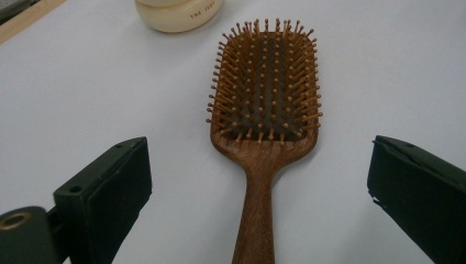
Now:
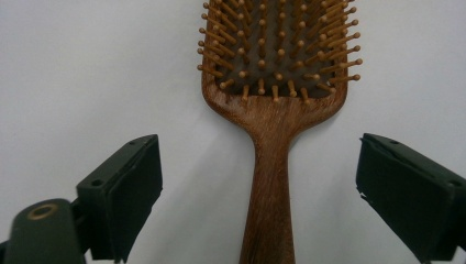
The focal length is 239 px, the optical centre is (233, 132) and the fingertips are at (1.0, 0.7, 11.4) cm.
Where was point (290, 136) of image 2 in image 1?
[273, 170]
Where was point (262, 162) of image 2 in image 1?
[251, 188]
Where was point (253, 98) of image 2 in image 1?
[246, 142]
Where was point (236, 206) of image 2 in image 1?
[232, 225]
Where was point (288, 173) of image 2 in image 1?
[272, 198]
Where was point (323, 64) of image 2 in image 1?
[296, 116]
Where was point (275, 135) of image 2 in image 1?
[261, 168]
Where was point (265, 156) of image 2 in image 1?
[253, 184]
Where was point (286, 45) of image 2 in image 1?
[267, 104]
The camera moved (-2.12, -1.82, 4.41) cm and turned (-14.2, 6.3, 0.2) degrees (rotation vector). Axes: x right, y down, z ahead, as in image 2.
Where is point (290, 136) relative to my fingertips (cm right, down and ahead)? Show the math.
Match in image 1: (273, 170)
Lens distortion: small
Corrected for the turn = (273, 170) rotated by (14.2, -6.3, -0.2) degrees = (246, 110)
Shift in x = 246 − 290 = -44 px
Pixels from centre = 246 − 233 = 13 px
Depth = (focal length × move right − pixels from centre × move ahead) ÷ shift = (239 × (-2.12) − 13 × 4.41) ÷ (-44) = (-506.68 − 57.33) ÷ (-44) = -564.01 ÷ (-44) = 12.8 cm
Right of the camera = (x − centre x) × depth ÷ focal length = (290 − 233) × 12.8 ÷ 239 = 3.1 cm
Down from the camera = (y − centre y) × depth ÷ focal length = (136 − 132) × 12.8 ÷ 239 = 0.2 cm
From the fingertips = (right, down, depth) − fingertips = (3.1, 0.2, 12.8) − (1.0, 0.7, 11.4) = (2.1, -0.5, 1.4) cm
Between the fingers? no
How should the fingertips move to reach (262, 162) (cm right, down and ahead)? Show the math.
Match in image 1: (251, 188)
Lens distortion: small
Corrected for the turn = (251, 188) rotated by (14.2, -6.3, -0.2) degrees = (225, 128)
Shift in x = 225 − 262 = -37 px
Pixels from centre = 225 − 233 = -8 px
Depth = (focal length × move right − pixels from centre × move ahead) ÷ shift = (239 × (-2.12) − (-8) × 4.41) ÷ (-37) = (-506.68 − (-35.28)) ÷ (-37) = -471.4 ÷ (-37) = 12.7 cm
Right of the camera = (x − centre x) × depth ÷ focal length = (262 − 233) × 12.7 ÷ 239 = 1.5 cm
Down from the camera = (y − centre y) × depth ÷ focal length = (162 − 132) × 12.7 ÷ 239 = 1.6 cm
From the fingertips = (right, down, depth) − fingertips = (1.5, 1.6, 12.7) − (1.0, 0.7, 11.4) = (0.5, 0.9, 1.3) cm
Between the fingers? maybe
